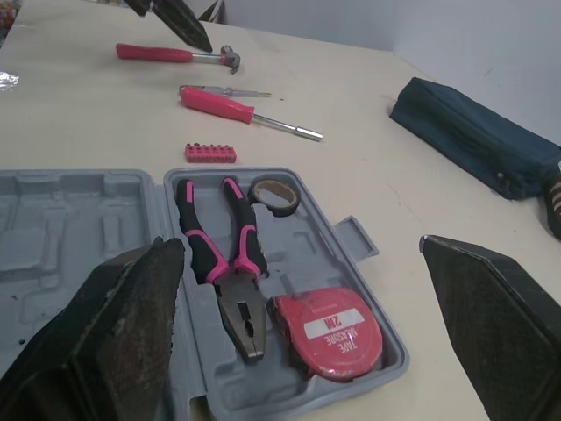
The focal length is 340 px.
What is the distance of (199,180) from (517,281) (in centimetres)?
24.2

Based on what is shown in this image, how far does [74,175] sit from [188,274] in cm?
11.4

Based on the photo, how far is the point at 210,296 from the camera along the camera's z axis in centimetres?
20.1

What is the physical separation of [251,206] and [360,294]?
0.104 meters

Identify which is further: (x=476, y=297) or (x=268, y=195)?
(x=268, y=195)

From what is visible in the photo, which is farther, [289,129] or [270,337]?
[289,129]

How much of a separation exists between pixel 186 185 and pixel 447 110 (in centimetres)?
39.2

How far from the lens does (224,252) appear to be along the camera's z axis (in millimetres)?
236

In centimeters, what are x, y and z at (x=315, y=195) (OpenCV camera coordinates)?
(3.1, -1.5, 32.9)

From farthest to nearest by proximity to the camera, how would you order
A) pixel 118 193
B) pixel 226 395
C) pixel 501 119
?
pixel 501 119 → pixel 118 193 → pixel 226 395

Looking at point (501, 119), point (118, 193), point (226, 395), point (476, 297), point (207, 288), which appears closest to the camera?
point (476, 297)

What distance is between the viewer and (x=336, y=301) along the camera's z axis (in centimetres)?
20.8

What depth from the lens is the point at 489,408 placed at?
0.069 metres

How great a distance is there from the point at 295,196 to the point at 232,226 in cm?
6.7

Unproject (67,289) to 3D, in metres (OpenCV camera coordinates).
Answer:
(-0.121, 0.045, 0.189)

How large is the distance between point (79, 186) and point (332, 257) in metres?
0.191

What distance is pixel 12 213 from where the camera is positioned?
0.219 m

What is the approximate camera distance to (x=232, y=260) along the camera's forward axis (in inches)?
8.99

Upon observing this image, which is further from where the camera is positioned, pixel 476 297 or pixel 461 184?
pixel 461 184

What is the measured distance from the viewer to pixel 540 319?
0.057 m

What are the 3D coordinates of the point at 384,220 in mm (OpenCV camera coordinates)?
(96, 10, 325)

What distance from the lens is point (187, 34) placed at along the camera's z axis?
385mm

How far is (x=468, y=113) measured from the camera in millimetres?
479
